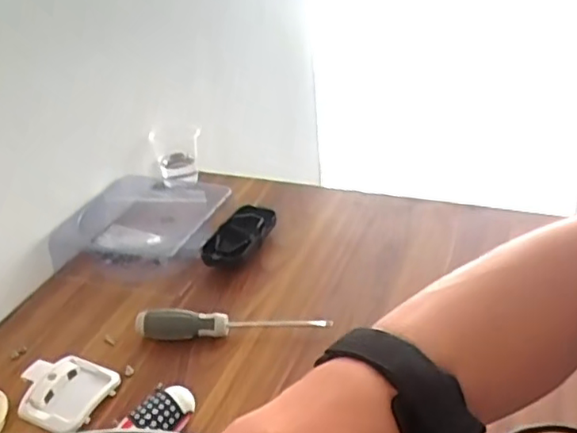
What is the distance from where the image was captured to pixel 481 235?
0.754m

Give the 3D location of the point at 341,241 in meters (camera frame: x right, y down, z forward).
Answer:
(0.066, 0.031, 0.755)

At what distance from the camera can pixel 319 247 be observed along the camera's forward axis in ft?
2.420

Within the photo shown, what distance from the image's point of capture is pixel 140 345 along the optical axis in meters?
0.597

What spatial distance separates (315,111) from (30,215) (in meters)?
1.166

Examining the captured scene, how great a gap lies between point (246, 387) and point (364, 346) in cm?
31.7

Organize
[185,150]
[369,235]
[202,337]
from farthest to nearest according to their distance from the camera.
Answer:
[185,150], [369,235], [202,337]

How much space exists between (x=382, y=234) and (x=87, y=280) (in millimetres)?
363

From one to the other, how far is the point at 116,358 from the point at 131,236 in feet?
0.737

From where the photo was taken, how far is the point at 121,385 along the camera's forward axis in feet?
1.829

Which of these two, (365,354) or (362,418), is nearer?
(362,418)

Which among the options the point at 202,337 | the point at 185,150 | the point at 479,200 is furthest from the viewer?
the point at 479,200

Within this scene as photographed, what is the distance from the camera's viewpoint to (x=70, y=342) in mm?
621

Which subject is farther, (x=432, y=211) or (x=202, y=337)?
(x=432, y=211)

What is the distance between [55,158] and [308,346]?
39.9cm

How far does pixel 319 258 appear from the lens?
0.721 metres

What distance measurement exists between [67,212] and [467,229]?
1.624 ft

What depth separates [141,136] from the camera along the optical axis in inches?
34.72

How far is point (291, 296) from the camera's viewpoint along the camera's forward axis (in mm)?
632

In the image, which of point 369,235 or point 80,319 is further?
point 369,235

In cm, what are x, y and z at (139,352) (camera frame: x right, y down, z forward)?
(-14.4, 13.2, 59.1)

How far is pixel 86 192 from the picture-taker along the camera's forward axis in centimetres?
77.9

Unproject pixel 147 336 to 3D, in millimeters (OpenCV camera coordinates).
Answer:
(-139, 119, 603)
